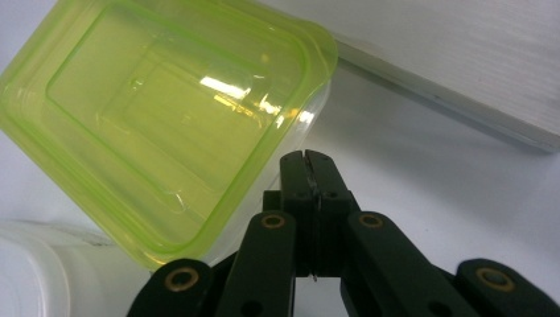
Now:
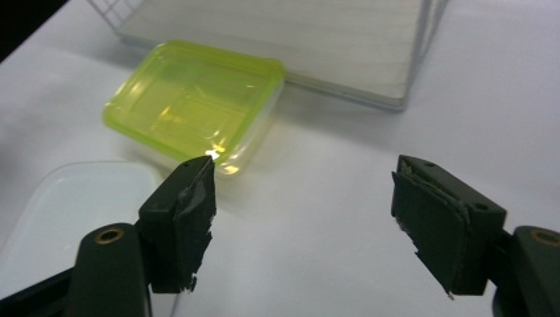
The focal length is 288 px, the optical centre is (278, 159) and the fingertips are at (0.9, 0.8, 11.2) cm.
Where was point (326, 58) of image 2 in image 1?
[413, 16]
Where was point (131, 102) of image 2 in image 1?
[48, 75]
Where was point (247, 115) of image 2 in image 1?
[254, 151]
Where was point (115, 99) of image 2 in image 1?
[18, 73]
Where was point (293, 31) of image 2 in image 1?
out of view
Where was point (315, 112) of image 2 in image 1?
[374, 125]
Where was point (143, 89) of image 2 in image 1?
[70, 44]
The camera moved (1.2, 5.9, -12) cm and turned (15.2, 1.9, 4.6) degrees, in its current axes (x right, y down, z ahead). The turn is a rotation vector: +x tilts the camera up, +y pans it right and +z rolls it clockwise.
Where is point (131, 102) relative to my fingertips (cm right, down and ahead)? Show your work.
Same point in image 1: (48, 75)
Lens distortion: small
Corrected for the turn = (48, 75) rotated by (-15.2, -1.9, -4.6) degrees = (37, 171)
Parallax in x = 37 − 131 = -94 px
Pixels from centre = 37 − 278 = -241 px
Depth = (focal length × move right − pixels from centre × move ahead) / parallax = (288 × 1.2 − (-241) × (-12)) / (-94) = (345.6 − 2892) / (-94) = -2546.4 / (-94) = 27.1 cm
Right of the camera = (x − centre x) × depth / focal length = (131 − 278) × 27.1 / 288 = -13.8 cm
Down from the camera = (y − centre y) × depth / focal length = (102 − 159) × 27.1 / 288 = -5.4 cm
From the fingertips = (right, down, depth) − fingertips = (-13.8, -5.4, 27.1) − (0.9, 0.8, 11.2) = (-14.7, -6.2, 15.9) cm
If I closed now, would that point be between the fingertips? no
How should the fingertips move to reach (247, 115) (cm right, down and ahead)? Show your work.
Same point in image 1: (254, 151)
Lens distortion: small
Corrected for the turn = (254, 151) rotated by (-15.2, -1.9, -4.6) degrees = (246, 231)
Parallax in y = 231 − 115 = 116 px
Pixels from centre = 231 − 159 = 72 px
Depth = (focal length × move down − pixels from centre × move ahead) / parallax = (288 × 5.9 − 72 × (-12)) / 116 = (1699.2 − (-864)) / 116 = 2563.2 / 116 = 22.1 cm
Right of the camera = (x − centre x) × depth / focal length = (247 − 278) × 22.1 / 288 = -2.4 cm
Down from the camera = (y − centre y) × depth / focal length = (115 − 159) × 22.1 / 288 = -3.4 cm
From the fingertips = (right, down, depth) − fingertips = (-2.4, -3.4, 22.1) − (0.9, 0.8, 11.2) = (-3.3, -4.2, 10.9) cm
If I closed now, would that point be between the fingertips? no
